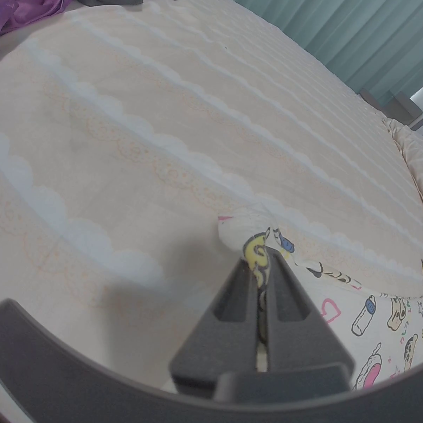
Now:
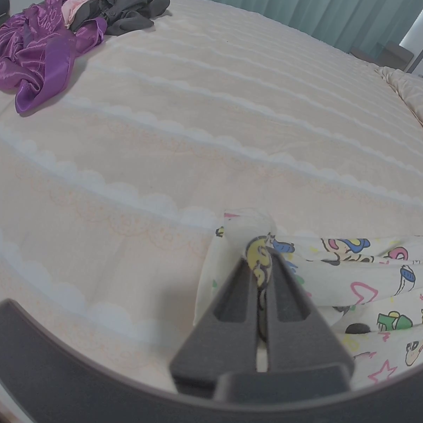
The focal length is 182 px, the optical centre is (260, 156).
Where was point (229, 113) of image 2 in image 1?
[165, 190]
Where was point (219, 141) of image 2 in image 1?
[123, 262]
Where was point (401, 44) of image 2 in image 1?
[412, 97]
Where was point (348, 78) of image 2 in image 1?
[358, 129]
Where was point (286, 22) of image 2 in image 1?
[304, 45]
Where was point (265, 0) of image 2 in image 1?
[289, 17]
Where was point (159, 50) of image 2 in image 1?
[121, 38]
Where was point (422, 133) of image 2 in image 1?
[421, 209]
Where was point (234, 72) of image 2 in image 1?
[212, 99]
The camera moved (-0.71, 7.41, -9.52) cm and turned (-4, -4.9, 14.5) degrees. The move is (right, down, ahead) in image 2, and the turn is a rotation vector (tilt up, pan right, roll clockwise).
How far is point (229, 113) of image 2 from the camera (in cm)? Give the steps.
Same point in image 1: (165, 190)
Lens distortion: too large to triangulate
Estimated depth ≈ 20.2 cm
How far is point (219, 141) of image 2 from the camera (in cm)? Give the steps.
Same point in image 1: (123, 262)
Lens distortion: too large to triangulate
Estimated depth ≈ 17.1 cm
